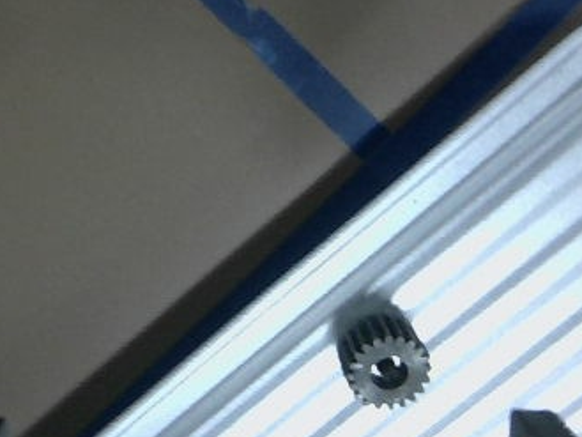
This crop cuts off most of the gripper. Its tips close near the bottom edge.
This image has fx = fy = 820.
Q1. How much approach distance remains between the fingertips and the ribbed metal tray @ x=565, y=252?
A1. 2.2 inches

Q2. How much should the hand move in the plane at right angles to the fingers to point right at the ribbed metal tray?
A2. right 3.3 inches, up 0.9 inches

